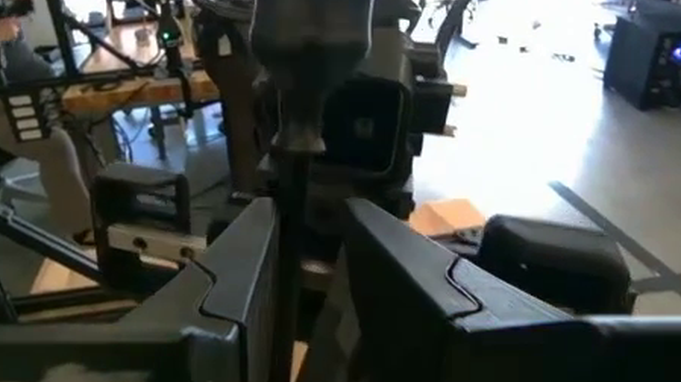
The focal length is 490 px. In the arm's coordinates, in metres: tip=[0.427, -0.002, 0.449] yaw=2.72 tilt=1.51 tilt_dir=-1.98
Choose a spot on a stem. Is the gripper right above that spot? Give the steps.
Stem: pixel (294, 212)
Going straight down, the gripper lands at: (335, 368)
Offset right in the image ~ -0.005 m
Offset up in the image ~ 0.001 m
Image right, in the arm's axes = (cos(yaw), sin(yaw)) = (cos(2.72), sin(2.72)) = (-0.912, 0.409)
Image up, in the arm's axes = (-sin(yaw), cos(yaw)) = (-0.409, -0.912)
Move = offset right * image right + offset up * image up = -0.005 * (-0.912, 0.409) + 0.001 * (-0.409, -0.912) = (0.004, -0.003) m
Target = tip + move = (0.427, -0.002) + (0.004, -0.003) = (0.431, -0.005) m
Length of the move = sqrt(0.004**2 + (-0.003)**2) = 0.005 m
Lined up (within 0.02 m)? 0.005 < 0.02, so yes
